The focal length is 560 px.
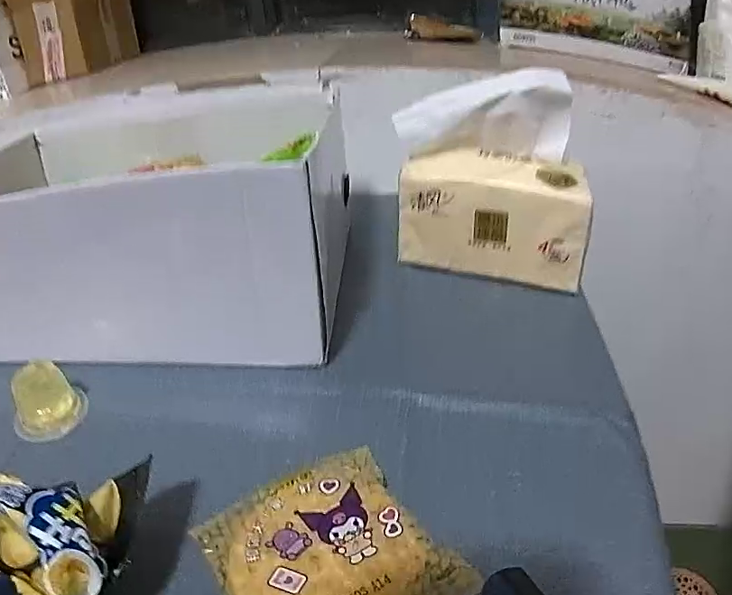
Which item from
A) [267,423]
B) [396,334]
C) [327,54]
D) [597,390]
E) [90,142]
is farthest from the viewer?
[327,54]

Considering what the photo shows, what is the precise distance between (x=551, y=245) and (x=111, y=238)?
27.3cm

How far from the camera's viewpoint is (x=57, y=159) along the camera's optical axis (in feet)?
1.465

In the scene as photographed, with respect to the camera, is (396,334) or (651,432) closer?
(396,334)

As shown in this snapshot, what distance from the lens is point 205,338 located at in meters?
0.301

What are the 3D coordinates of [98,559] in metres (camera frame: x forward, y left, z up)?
(0.164, 0.093, -0.092)

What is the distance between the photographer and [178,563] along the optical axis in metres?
0.198

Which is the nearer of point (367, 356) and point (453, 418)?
point (453, 418)

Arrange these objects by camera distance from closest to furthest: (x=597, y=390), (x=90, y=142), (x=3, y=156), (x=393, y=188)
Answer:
(x=597, y=390) → (x=3, y=156) → (x=90, y=142) → (x=393, y=188)

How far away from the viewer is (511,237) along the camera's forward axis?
1.216 ft

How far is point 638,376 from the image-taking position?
61.2 cm

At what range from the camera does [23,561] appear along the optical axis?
0.487 feet

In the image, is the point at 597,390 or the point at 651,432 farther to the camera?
the point at 651,432

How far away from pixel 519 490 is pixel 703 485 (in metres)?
0.664

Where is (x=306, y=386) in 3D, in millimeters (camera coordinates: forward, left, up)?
(295, 32, -48)

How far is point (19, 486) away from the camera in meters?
0.164

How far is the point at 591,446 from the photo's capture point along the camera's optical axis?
25.9cm

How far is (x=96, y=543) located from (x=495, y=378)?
22.1 cm

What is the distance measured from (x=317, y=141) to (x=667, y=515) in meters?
0.786

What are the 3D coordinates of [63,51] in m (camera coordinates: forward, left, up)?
(0.763, 0.462, 0.439)

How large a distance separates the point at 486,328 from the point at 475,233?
0.233 feet

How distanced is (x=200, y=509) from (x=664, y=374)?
1.926 ft

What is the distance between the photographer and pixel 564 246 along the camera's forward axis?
36.0cm
